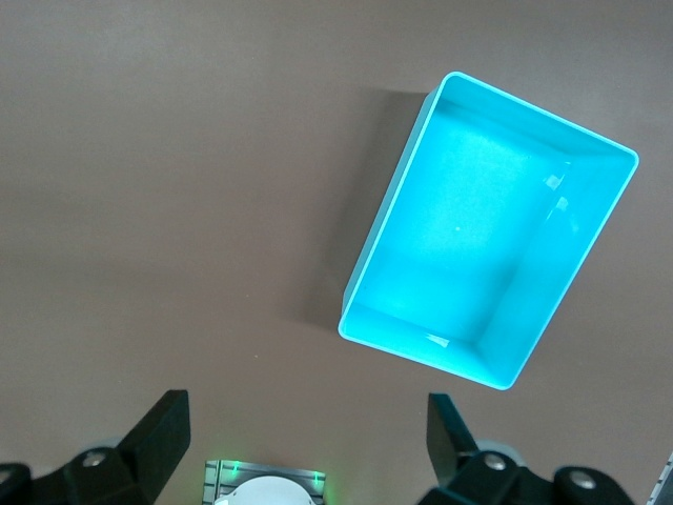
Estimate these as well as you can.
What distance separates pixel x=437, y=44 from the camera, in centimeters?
49.6

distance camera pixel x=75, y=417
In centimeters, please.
62.2

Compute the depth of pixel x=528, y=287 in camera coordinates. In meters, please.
0.526

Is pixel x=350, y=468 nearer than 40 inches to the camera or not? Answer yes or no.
yes

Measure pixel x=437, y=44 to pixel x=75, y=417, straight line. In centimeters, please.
74.5

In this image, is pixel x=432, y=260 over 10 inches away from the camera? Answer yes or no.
yes

